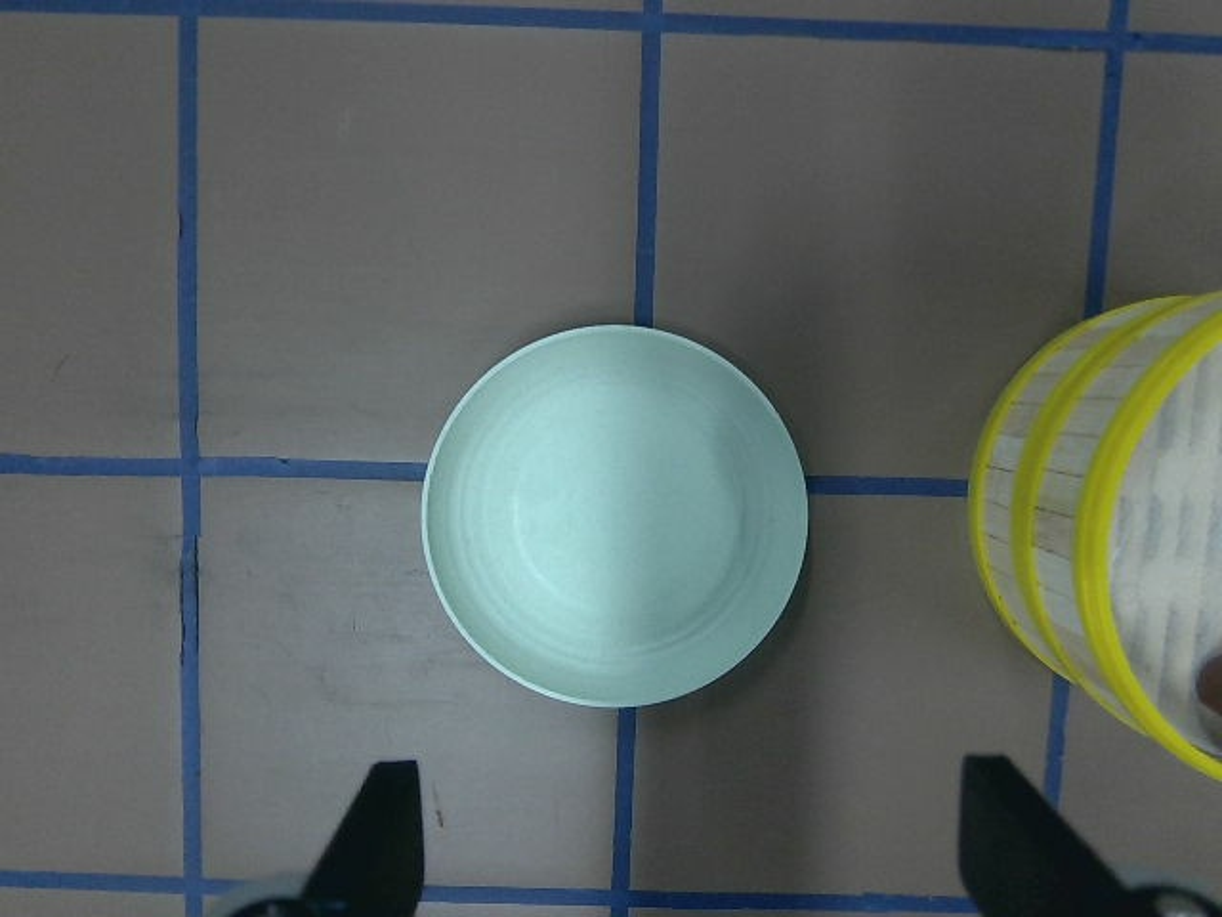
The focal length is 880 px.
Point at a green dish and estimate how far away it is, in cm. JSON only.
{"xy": [613, 516], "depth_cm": 48.4}
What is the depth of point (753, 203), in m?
0.474
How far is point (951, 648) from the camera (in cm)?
49.3
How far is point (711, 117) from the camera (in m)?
0.470
